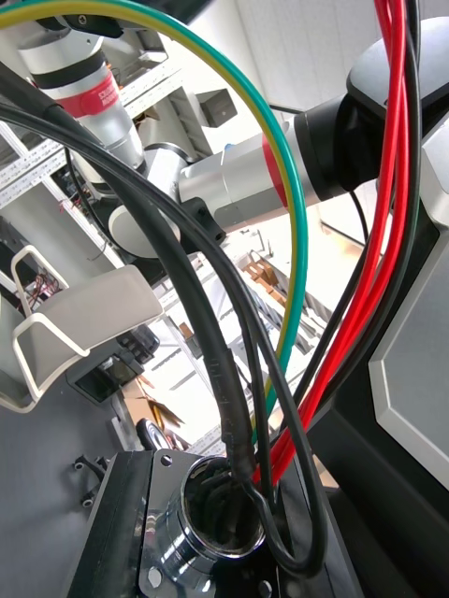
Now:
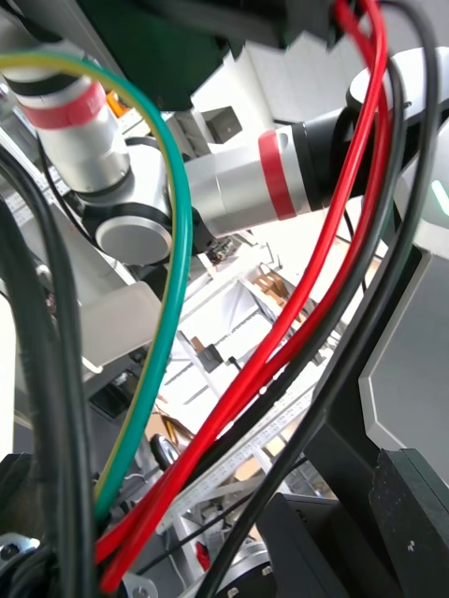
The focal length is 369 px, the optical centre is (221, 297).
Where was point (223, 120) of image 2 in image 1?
[217, 102]
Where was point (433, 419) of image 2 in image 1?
out of view
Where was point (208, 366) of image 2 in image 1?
[196, 352]
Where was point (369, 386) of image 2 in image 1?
[381, 370]
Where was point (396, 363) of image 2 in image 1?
[411, 345]
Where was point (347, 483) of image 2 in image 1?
[352, 471]
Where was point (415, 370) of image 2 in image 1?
[433, 353]
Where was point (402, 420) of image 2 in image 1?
[418, 406]
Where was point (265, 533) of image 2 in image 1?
hidden
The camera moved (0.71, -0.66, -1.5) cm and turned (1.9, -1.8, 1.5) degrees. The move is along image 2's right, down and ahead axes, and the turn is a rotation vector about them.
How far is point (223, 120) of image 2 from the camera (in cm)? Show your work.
Match in image 1: (217, 102)
Lens distortion: small
Corrected for the turn = (217, 102) rotated by (-1.9, 1.8, -1.5) degrees = (224, 117)
Shift in y = 117 - 120 = -3 px, too small to triangulate
Depth by eye ≈ 243.0 cm
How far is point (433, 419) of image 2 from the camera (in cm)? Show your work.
Match in image 1: out of view, so can't triangulate
Depth by eye ≈ 15.6 cm
